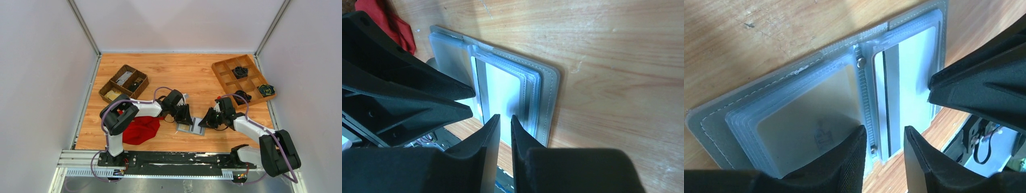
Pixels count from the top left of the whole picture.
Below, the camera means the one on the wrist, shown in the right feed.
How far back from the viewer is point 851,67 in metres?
0.122

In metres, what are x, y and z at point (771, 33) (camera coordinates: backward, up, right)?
(-0.101, 0.025, -0.033)

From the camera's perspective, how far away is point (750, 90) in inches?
4.04

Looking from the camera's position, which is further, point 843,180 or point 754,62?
point 754,62

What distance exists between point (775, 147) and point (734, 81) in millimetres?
32

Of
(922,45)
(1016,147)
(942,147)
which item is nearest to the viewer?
(922,45)

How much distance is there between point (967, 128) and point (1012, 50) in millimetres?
201

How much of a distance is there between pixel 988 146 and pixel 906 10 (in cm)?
29.6

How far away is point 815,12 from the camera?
0.357 ft

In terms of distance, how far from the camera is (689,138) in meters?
0.098

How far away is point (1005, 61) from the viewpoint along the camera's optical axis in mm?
127

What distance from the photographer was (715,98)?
0.320 ft

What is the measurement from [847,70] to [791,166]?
0.173 ft

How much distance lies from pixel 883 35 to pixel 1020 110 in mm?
101

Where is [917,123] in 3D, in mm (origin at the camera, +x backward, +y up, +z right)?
(-182, -21, 48)

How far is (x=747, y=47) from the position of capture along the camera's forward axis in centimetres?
9.7

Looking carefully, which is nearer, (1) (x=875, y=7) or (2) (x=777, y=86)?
(2) (x=777, y=86)

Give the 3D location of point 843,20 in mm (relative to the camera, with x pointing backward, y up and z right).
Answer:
(-120, 37, -5)

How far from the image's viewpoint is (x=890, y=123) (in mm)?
158

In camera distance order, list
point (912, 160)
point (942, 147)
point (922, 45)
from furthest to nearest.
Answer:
point (942, 147)
point (922, 45)
point (912, 160)

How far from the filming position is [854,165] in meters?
0.097
